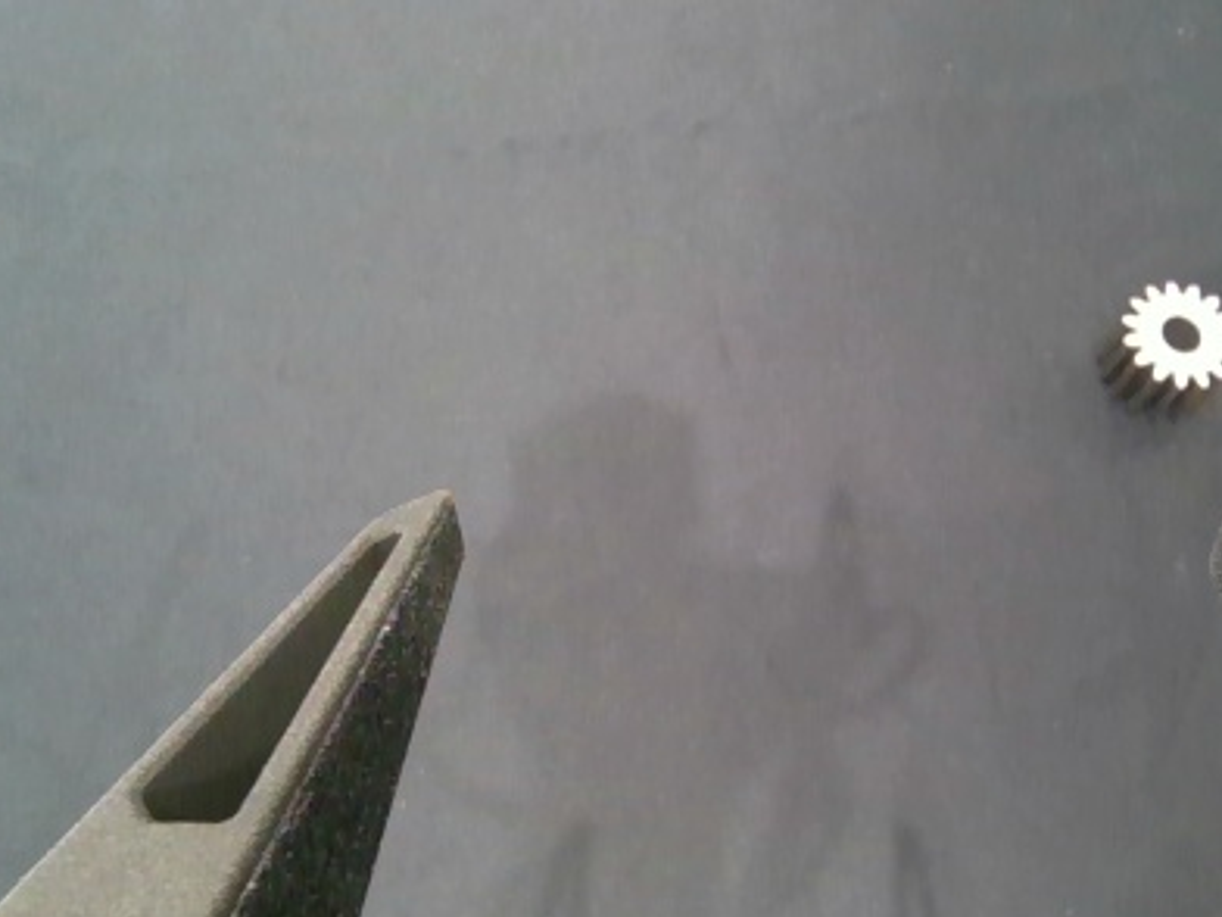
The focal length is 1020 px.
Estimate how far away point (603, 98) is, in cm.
40.8
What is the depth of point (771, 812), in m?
0.326
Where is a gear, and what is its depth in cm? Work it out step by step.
Location: (1173, 354)
Opposite edges: (1146, 407), (1202, 295)
Size in pixels = sqrt((1202 - 1146)^2 + (407 - 295)^2) = 125 px
Actual size ≈ 4.4 cm
Depth = focal length * actual size / size in pixels = 1020 * 4.4 / 125 = 35.9 cm
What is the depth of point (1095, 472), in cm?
37.0
